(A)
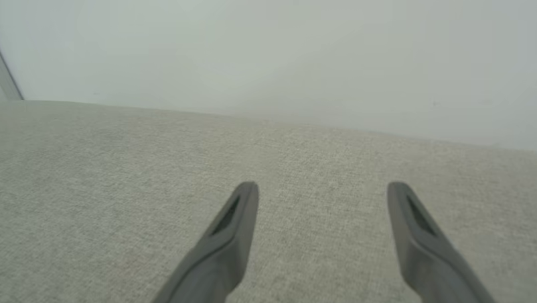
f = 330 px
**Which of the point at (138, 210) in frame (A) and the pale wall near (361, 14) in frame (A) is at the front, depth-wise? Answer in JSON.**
{"answer": "point at (138, 210) in frame (A)"}

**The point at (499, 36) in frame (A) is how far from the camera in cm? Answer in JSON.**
{"answer_cm": 36.1}

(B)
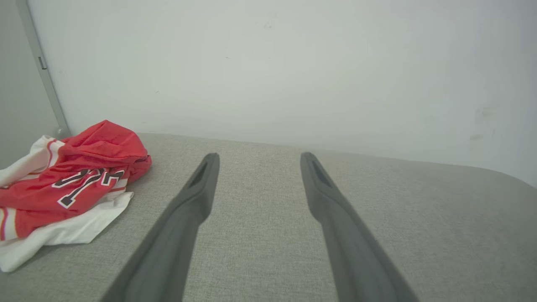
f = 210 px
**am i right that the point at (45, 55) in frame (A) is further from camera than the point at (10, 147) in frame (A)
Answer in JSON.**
{"answer": true}

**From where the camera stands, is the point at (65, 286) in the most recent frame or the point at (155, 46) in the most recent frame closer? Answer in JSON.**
{"answer": "point at (65, 286) in the most recent frame"}

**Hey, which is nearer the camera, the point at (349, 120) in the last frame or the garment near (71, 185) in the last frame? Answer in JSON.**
{"answer": "garment near (71, 185) in the last frame"}

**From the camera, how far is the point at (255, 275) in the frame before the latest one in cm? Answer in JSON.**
{"answer_cm": 15.0}

